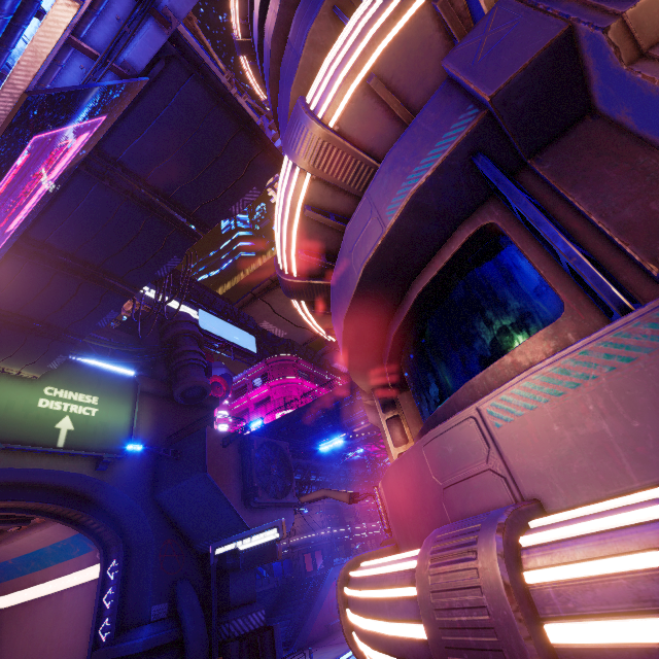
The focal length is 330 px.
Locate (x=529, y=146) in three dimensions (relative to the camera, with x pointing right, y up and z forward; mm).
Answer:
(1436, 1311, 2363)

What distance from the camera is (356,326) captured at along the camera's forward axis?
4016 millimetres

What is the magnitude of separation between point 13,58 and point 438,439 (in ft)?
34.0

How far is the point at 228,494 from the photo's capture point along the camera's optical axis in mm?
19281

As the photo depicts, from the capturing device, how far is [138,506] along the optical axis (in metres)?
19.8

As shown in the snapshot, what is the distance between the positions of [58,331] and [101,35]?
11.8m

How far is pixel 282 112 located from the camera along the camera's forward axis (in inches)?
267

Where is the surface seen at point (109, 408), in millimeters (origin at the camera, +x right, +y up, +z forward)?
(-13688, -4905, 20516)

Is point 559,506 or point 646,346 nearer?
point 646,346

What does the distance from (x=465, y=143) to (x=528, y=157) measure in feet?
1.51

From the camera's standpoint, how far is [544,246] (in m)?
2.29

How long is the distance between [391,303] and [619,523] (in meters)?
2.72

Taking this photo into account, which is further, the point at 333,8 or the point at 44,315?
the point at 44,315

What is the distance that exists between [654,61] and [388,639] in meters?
3.49

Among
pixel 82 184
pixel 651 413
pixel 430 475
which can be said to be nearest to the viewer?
pixel 651 413

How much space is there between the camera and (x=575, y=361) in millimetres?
1595

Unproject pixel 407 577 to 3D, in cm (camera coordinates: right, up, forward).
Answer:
(44, -141, 187)

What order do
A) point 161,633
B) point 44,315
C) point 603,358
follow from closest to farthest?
1. point 603,358
2. point 44,315
3. point 161,633

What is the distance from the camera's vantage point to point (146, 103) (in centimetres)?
875

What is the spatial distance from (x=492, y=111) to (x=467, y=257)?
1.15 m

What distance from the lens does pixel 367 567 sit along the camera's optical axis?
2.65m

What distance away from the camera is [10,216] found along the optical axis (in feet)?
26.1

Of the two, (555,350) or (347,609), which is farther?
(347,609)
